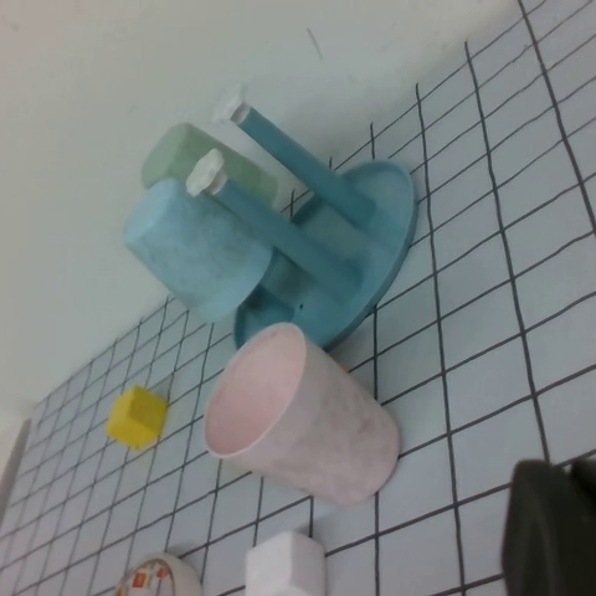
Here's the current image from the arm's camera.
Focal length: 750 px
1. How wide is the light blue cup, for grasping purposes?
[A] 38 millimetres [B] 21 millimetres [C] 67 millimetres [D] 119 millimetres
[C] 67 millimetres
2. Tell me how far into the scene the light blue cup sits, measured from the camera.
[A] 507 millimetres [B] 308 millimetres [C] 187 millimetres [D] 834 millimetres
[A] 507 millimetres
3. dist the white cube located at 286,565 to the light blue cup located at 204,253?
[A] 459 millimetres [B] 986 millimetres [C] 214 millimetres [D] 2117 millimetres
[C] 214 millimetres
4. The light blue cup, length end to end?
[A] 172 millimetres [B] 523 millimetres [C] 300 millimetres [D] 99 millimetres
[D] 99 millimetres
